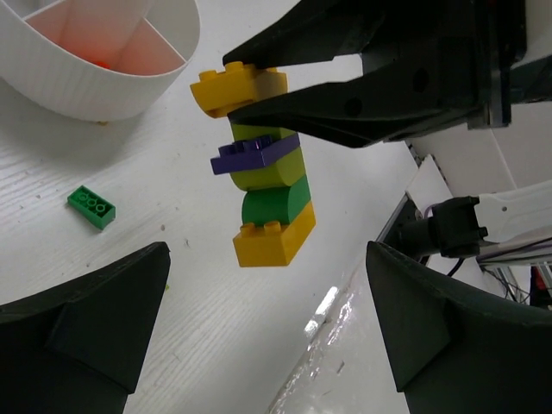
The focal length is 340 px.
[request] To decrease the gap between the small green brick at (97,210) and the purple brick at (260,153) by moving only the small green brick at (97,210), do I sweep it left or right in the image?
[reply] right
[request] With equal real widths, which would appear wider in the image: the small green brick at (97,210) or the purple brick at (260,153)?
[reply] the purple brick
[request] If x increases rightward in the image, is the image x of the purple brick at (260,153) minus the image x of the small green brick at (97,210) negative or positive?
[reply] positive
